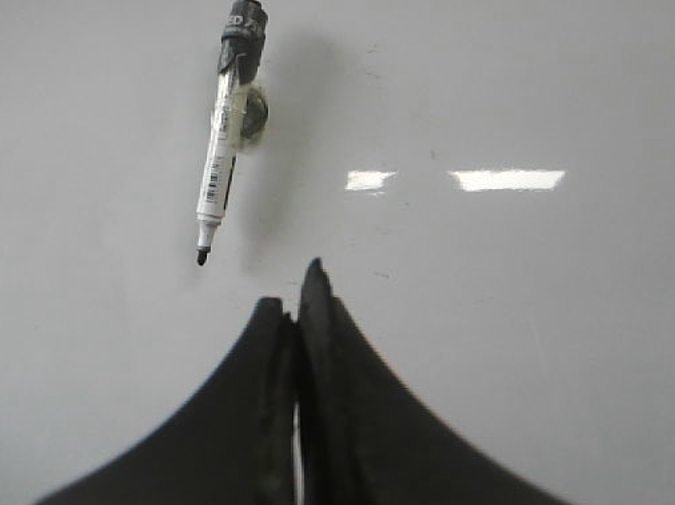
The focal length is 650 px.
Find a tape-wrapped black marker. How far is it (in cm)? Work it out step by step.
Position in the image: (243, 36)
Edge pixels: (222, 35), (263, 45)
Size in the image = √((263 − 222)² + (45 − 35)²) = 42 px
Physical size ≈ 2.1 cm
Depth = focal length × physical size ÷ size in the image = 650 × 2.1 ÷ 42 = 32.5 cm
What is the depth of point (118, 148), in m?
0.35
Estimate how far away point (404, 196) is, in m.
0.35
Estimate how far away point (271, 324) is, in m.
0.11
